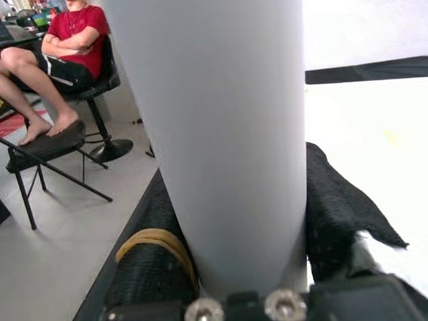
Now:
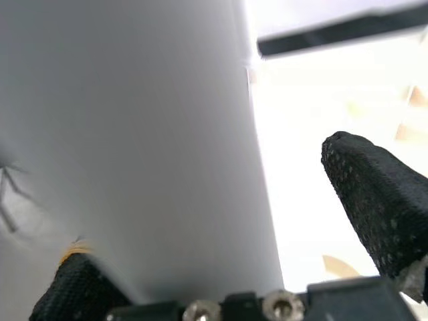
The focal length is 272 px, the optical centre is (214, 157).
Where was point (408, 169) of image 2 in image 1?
on the gripper
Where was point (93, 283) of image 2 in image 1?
on the gripper
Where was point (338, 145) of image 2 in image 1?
on the gripper
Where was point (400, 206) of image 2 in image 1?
on the gripper
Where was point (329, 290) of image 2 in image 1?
on the gripper
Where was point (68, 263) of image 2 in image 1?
on the gripper
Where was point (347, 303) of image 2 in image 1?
on the gripper
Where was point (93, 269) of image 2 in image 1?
on the gripper
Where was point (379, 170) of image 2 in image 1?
on the gripper
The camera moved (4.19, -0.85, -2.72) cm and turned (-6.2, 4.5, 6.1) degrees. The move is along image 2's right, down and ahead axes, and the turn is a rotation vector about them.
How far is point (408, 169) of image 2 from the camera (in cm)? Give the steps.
Same point in image 1: it moves with the camera, so can't triangulate
Depth ≈ 6.8 cm
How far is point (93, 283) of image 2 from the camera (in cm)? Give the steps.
Same point in image 1: it moves with the camera, so can't triangulate
Depth ≈ 6.4 cm
